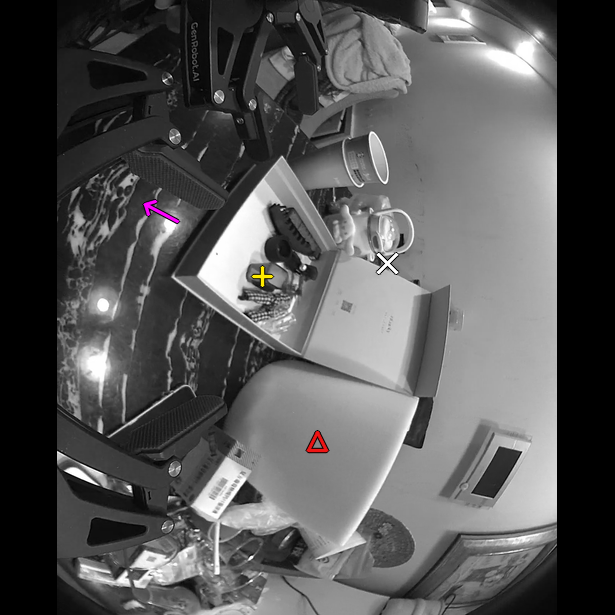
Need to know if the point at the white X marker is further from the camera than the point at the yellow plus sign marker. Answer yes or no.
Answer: Yes
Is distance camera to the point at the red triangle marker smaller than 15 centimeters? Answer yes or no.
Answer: No
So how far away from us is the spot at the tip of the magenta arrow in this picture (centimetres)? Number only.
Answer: 21.0
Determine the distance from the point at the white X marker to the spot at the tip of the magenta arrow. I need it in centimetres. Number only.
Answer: 62.7
